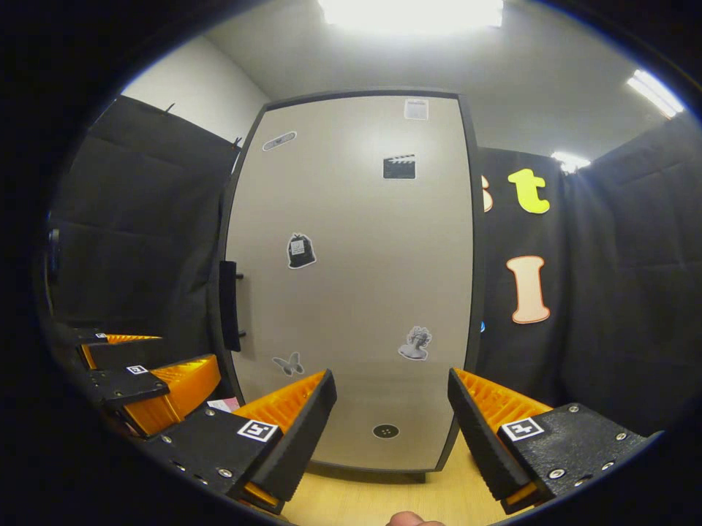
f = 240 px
Looking through the camera, point (503, 205) is about 94.2 cm away.
From the lens, point (346, 256) is about 29.6 cm away.
Point (345, 273) lies at roughly 29.5 cm from the camera.
Looking through the camera, point (238, 195) is about 34.4 cm away.
